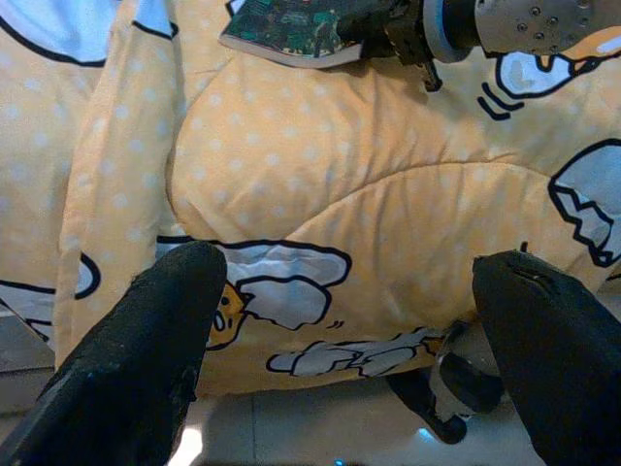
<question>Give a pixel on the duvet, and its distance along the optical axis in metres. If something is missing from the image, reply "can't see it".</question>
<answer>(321, 194), 0.33 meters</answer>
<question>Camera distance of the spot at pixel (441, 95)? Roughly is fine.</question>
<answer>About 0.35 meters</answer>
